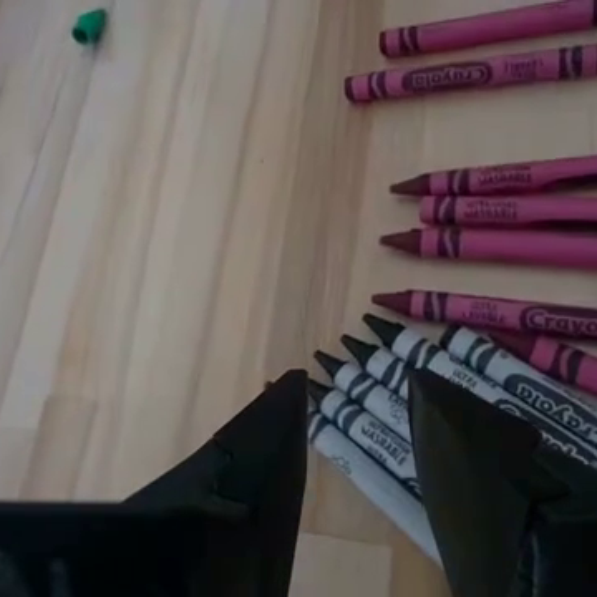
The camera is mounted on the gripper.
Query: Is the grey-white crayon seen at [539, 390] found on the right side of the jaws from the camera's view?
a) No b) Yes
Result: b
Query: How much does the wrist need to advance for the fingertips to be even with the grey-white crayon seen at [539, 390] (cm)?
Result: 2.2 cm
